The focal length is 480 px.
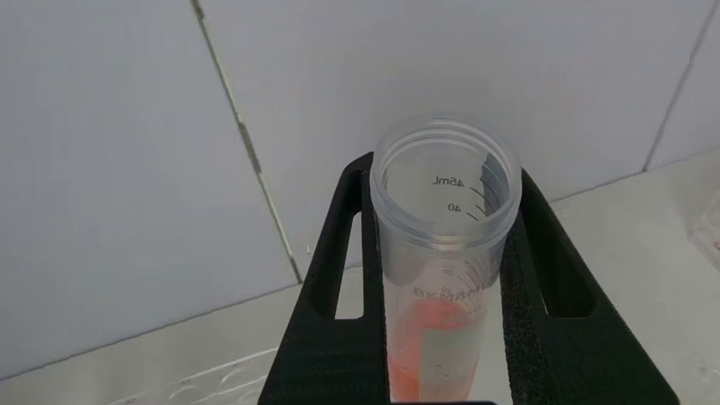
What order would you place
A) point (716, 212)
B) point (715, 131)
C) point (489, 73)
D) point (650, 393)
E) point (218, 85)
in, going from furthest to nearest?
point (715, 131)
point (716, 212)
point (489, 73)
point (218, 85)
point (650, 393)

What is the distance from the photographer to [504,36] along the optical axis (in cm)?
33.6

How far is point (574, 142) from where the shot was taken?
44.7 cm

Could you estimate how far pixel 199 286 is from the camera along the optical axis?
17.34 inches

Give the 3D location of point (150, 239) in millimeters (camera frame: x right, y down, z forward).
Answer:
(-160, 28, 383)

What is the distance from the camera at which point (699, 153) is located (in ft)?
1.72

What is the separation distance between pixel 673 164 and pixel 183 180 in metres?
0.51

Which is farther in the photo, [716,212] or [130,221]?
[716,212]

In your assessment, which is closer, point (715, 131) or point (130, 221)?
point (130, 221)

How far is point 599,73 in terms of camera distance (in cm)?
39.2

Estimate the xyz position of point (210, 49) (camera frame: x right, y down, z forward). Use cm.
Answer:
(-8.6, -8.9, 28.3)

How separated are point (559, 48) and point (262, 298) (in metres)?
0.35

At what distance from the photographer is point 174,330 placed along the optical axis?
0.47 metres

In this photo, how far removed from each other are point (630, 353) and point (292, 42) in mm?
267

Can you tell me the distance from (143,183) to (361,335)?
30.5 cm

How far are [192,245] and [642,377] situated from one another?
0.38 metres

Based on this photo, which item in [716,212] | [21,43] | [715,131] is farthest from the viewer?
[715,131]

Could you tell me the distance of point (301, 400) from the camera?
0.225 ft

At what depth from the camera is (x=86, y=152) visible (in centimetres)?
31.3

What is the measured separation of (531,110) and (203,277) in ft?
1.05

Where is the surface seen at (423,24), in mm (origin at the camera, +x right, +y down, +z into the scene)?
(42, -118, 310)

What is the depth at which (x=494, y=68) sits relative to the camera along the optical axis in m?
0.36
